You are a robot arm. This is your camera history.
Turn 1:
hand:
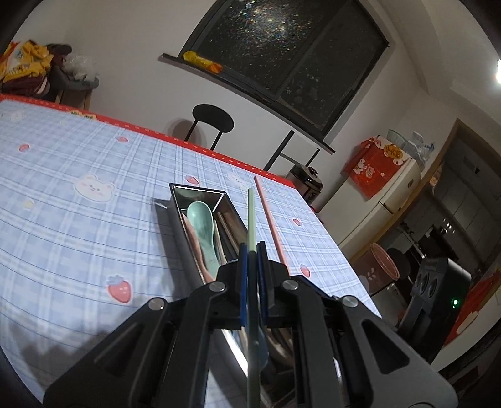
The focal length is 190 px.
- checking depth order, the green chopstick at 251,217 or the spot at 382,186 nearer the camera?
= green chopstick at 251,217
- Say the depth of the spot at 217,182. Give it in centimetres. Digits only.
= 40.6
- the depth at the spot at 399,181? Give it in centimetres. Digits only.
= 125.5
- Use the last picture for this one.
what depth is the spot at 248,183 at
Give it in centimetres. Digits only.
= 48.5
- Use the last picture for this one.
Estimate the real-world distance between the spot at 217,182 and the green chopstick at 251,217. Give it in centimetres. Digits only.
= 27.2
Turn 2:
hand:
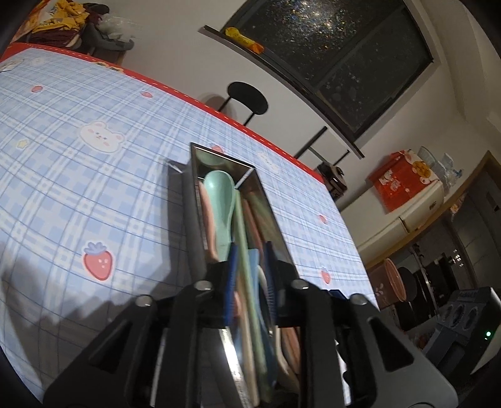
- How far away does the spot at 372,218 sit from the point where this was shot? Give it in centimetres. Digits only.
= 146.3
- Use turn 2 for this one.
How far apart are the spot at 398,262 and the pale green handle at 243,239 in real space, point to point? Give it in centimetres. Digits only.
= 336.3
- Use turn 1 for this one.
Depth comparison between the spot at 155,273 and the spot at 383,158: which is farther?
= spot at 383,158
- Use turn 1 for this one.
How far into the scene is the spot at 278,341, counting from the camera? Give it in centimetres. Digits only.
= 16.6
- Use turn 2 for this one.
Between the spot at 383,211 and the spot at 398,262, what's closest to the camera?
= spot at 383,211
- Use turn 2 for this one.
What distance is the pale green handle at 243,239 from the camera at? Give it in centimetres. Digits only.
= 18.9
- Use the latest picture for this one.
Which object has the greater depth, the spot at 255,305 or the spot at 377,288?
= spot at 377,288
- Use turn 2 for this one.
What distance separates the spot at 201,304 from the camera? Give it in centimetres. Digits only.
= 6.9
